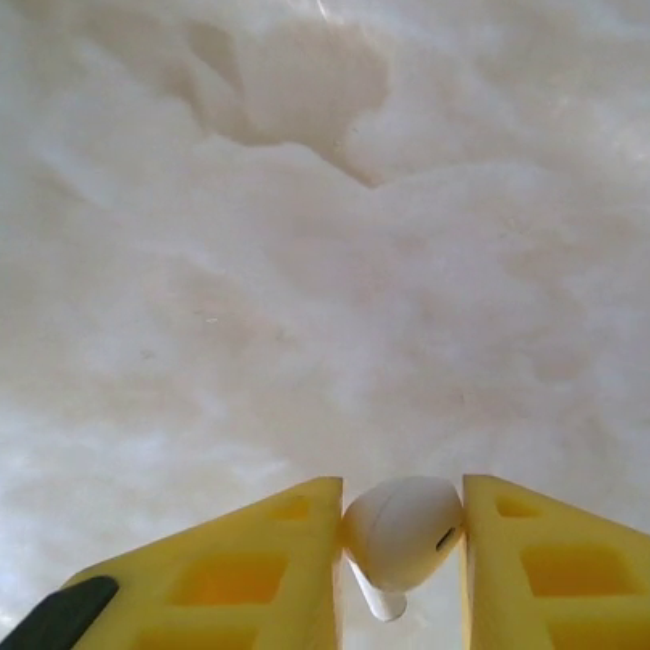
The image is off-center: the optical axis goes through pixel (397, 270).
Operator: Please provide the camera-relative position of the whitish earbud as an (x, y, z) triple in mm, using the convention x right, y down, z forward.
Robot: (0, 34, 81)
